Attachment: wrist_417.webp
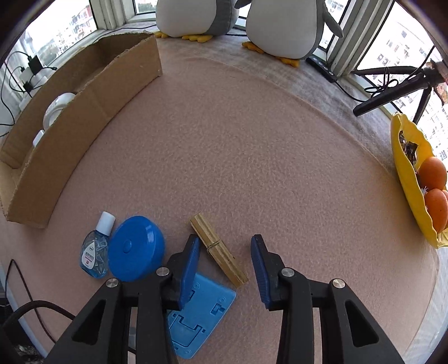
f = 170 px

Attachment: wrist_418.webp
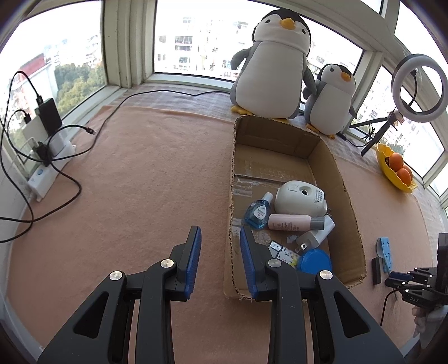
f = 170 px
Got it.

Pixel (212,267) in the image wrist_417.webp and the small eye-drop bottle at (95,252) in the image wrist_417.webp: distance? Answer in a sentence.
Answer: I'd say 9.3 cm.
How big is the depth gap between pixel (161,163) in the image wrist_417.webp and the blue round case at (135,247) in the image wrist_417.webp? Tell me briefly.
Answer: Close to 4.4 cm.
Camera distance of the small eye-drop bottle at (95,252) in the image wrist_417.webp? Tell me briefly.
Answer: About 10.1 cm from the camera.
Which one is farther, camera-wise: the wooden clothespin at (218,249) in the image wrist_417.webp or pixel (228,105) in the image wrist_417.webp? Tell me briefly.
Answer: Pixel (228,105) in the image wrist_417.webp.
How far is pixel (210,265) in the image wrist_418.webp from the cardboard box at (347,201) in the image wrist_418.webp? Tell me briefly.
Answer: About 20.1 cm, straight-line.
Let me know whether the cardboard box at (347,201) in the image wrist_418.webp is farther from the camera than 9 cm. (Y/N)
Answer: Y
